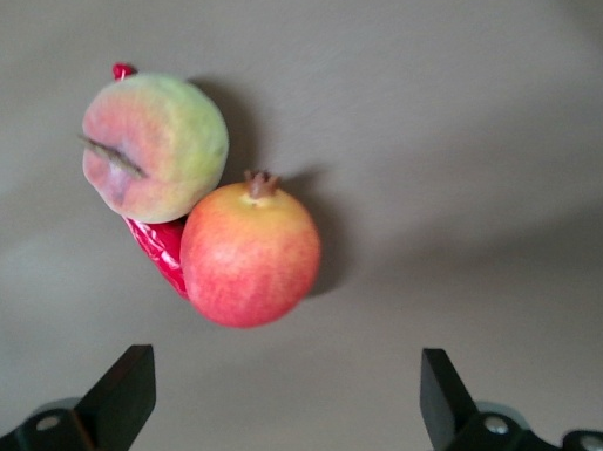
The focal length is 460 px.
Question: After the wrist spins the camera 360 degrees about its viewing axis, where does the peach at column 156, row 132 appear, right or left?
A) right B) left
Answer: B

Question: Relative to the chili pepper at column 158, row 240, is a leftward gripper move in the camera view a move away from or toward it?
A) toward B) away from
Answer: A

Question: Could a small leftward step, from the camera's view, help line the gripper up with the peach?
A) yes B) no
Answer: A

